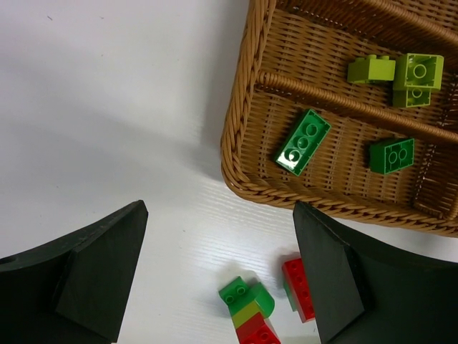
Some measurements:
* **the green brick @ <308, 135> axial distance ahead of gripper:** 13.3 cm
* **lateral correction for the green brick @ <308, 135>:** 8.7 cm to the right
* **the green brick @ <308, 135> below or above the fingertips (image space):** above
